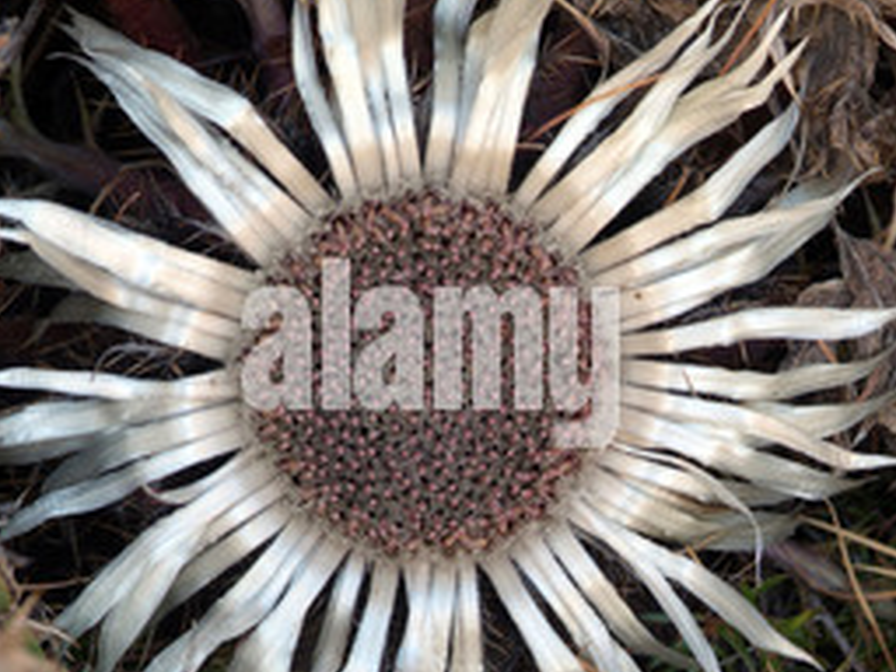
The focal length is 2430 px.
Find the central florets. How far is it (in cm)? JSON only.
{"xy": [428, 376], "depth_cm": 23.7}
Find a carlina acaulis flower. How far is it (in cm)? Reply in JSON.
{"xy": [435, 379], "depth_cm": 23.7}
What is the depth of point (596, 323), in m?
0.243
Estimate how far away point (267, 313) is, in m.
0.240
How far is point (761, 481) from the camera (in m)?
0.245
